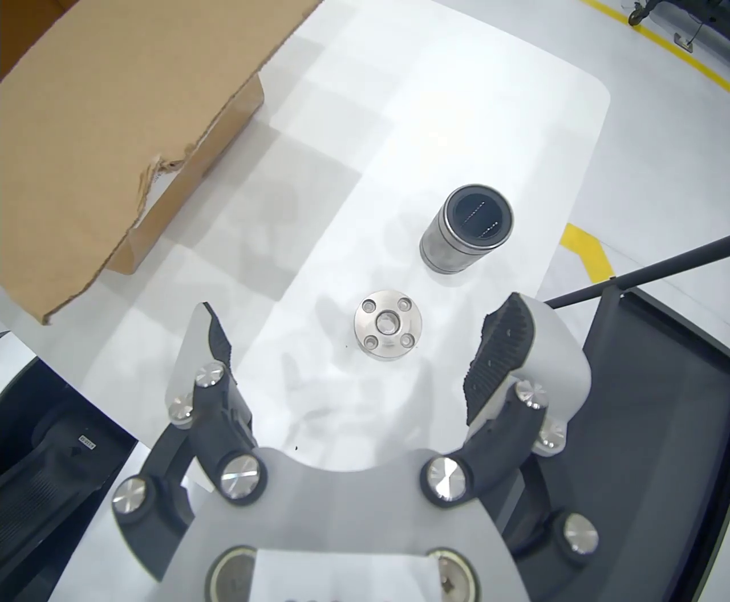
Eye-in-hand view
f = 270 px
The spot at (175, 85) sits 4 in from the camera.
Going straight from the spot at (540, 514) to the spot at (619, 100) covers 71 in.
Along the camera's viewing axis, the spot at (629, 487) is 15 in out.
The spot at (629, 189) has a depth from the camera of 39 in.
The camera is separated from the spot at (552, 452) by 3 in.
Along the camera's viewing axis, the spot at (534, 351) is 3 in out.
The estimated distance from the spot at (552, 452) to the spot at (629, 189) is 57 in.
